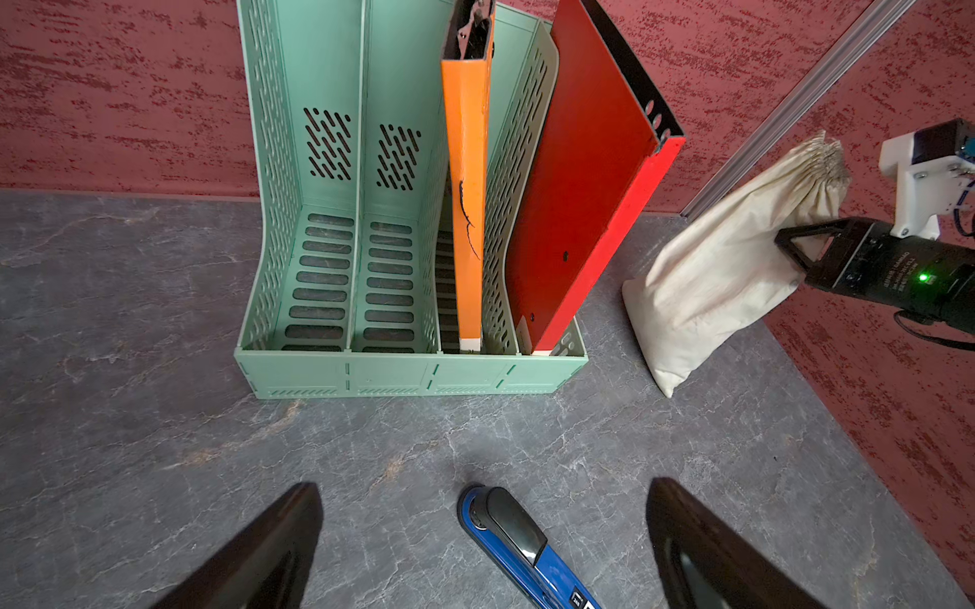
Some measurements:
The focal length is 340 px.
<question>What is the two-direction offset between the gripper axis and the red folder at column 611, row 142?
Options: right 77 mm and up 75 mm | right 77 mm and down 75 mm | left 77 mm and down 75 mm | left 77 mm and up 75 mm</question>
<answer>right 77 mm and up 75 mm</answer>
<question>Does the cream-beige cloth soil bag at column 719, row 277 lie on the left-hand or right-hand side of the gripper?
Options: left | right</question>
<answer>right</answer>
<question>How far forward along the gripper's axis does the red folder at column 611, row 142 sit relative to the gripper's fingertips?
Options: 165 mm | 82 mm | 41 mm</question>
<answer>165 mm</answer>
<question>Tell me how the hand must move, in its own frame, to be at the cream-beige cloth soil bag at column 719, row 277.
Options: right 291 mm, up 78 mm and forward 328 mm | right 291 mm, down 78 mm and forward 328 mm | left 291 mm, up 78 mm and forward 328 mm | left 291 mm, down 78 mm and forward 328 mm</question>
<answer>right 291 mm, down 78 mm and forward 328 mm</answer>
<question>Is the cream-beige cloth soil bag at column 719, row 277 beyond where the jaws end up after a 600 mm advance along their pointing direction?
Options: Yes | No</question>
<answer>No</answer>
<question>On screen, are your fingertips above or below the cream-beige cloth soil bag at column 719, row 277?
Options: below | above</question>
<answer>below</answer>
